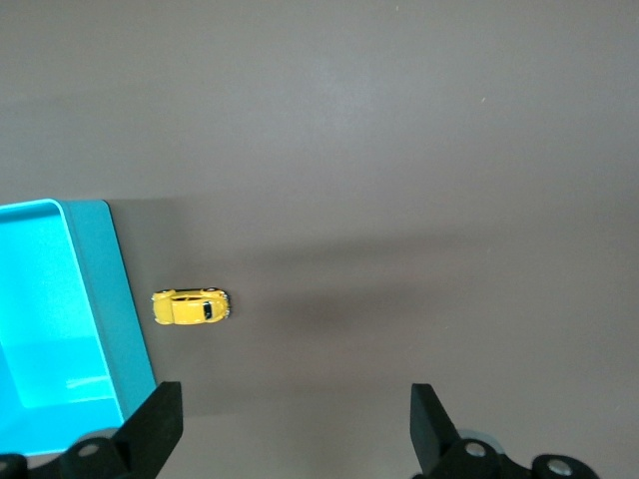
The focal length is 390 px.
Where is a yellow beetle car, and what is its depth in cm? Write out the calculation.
Location: (176, 306)
Endpoints: (154, 308), (230, 304)
Apparent span = sqrt((230 - 154)^2 + (308 - 304)^2) = 76 px
True span ≈ 10.4 cm
Distance from the camera = focal length * true span / apparent span = 390 * 10.4 / 76 = 53.4 cm
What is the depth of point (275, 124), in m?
0.499
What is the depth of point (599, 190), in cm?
49.5
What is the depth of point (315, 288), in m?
0.542
